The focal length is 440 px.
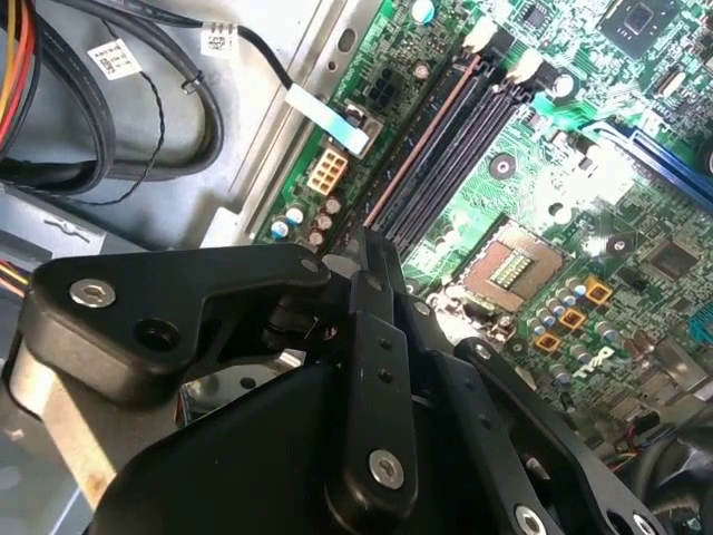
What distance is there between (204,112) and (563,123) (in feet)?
0.52

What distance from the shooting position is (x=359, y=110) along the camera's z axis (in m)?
0.18

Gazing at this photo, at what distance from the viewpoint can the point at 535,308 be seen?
0.23 m

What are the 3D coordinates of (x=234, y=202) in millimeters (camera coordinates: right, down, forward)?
(-60, -32, 220)

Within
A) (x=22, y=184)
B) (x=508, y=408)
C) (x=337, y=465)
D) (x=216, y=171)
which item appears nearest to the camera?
(x=337, y=465)

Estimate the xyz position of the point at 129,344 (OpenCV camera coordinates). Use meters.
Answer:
(-0.033, 0.011, 0.064)

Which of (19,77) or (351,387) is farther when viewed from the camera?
(19,77)

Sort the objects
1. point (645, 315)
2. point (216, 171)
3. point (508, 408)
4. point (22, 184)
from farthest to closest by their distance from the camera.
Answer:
point (645, 315) > point (216, 171) > point (22, 184) > point (508, 408)

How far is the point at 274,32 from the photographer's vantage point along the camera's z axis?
0.18 m

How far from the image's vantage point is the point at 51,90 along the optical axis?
0.630ft

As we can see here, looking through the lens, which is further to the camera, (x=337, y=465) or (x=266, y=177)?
(x=266, y=177)

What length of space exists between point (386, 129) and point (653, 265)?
153 millimetres

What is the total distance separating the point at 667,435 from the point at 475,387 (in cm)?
18.5

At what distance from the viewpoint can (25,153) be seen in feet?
0.67

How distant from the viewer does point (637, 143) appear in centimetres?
18.2

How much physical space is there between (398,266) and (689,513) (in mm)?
177

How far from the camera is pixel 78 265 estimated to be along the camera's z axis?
73 millimetres

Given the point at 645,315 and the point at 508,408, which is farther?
the point at 645,315

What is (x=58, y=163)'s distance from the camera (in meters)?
0.19

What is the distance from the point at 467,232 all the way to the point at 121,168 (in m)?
0.16

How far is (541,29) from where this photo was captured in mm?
171

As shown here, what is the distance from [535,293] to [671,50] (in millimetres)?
118

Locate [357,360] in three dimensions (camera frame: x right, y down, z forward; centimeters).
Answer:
(0.0, 1.7, 8.2)
